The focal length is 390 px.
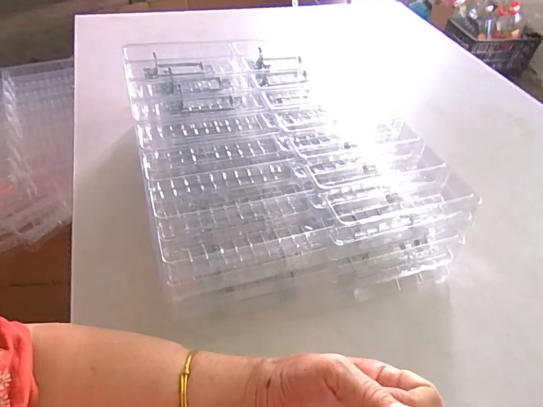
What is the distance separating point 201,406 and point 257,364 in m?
0.05

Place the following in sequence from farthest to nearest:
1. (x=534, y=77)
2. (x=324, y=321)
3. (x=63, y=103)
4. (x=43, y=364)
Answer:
(x=534, y=77) > (x=63, y=103) > (x=324, y=321) > (x=43, y=364)

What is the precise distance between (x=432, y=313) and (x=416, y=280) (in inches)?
1.63

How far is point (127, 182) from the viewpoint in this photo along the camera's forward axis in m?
0.55

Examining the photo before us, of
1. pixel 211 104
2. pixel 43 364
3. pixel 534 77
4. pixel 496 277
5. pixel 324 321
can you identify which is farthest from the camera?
pixel 534 77

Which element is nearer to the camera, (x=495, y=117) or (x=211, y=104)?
(x=211, y=104)

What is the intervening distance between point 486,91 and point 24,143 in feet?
3.14

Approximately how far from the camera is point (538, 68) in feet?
7.39

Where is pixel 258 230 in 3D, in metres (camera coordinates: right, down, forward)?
(-0.013, 0.027, 0.400)

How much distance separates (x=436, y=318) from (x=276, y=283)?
19.7 centimetres

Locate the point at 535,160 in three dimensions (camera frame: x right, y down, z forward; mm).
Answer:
(452, -74, 662)

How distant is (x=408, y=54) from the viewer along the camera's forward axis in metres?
0.96

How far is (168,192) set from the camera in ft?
1.40

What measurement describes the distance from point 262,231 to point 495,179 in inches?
17.05

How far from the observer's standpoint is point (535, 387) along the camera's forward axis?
15.77 inches

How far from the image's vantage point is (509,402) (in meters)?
0.39

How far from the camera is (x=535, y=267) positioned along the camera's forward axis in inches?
19.95

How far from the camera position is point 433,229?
448mm

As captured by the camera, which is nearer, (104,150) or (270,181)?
(270,181)

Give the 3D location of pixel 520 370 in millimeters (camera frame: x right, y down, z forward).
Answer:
(268, 179, 415)

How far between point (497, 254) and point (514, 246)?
0.04 meters

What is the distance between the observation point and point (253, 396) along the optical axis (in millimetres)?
315

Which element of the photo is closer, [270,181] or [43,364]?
[43,364]
